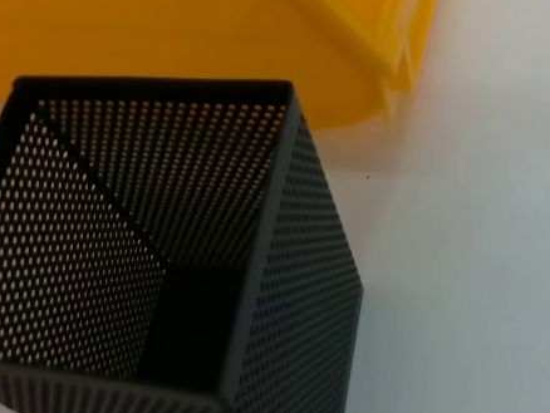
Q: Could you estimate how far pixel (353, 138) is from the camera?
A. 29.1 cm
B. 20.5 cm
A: A
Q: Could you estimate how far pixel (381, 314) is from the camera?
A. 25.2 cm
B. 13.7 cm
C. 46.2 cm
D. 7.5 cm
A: A
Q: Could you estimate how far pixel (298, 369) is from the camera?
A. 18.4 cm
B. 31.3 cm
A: A
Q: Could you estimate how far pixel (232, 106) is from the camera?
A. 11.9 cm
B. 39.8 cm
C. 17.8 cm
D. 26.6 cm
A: C
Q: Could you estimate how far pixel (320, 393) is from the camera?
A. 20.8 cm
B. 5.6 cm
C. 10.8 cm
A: A
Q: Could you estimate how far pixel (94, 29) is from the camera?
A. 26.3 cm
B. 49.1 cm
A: A
